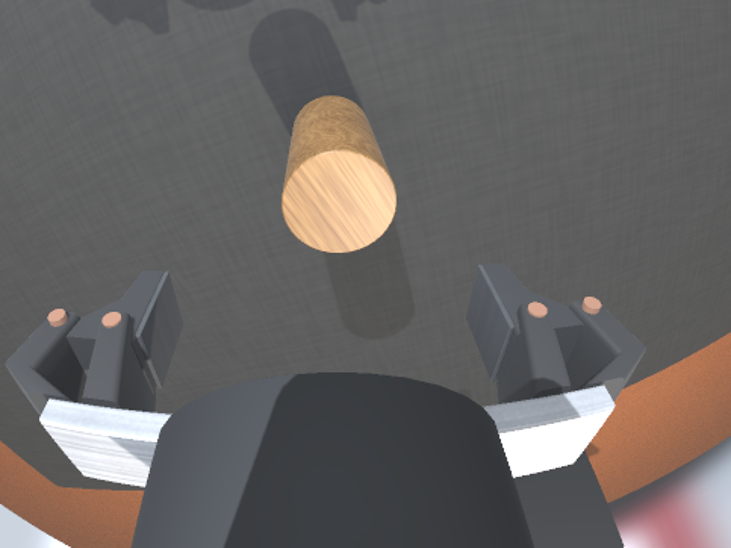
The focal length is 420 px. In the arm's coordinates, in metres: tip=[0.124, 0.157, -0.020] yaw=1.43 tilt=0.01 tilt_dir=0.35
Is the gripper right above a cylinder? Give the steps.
Cylinder: at (336, 179)
Spot straight below the gripper: (321, 213)
Gap right in the image ~ 0.005 m
Gap up in the image ~ 0.013 m
Image right, in the arm's axes = (cos(yaw), sin(yaw)) = (cos(1.43), sin(1.43)) = (0.140, 0.990)
Image up, in the arm's axes = (-sin(yaw), cos(yaw)) = (-0.990, 0.140)
Move = gap right * image right + gap up * image up = 0.005 * (0.140, 0.990) + 0.013 * (-0.990, 0.140) = (-0.012, 0.007) m
New position = tip + move = (0.124, 0.157) + (-0.012, 0.007) = (0.112, 0.164) m
Distance to move = sqrt((-0.012)**2 + 0.007**2) = 0.014 m
Lined up (within 0.02 m)? 0.014 < 0.02, so yes
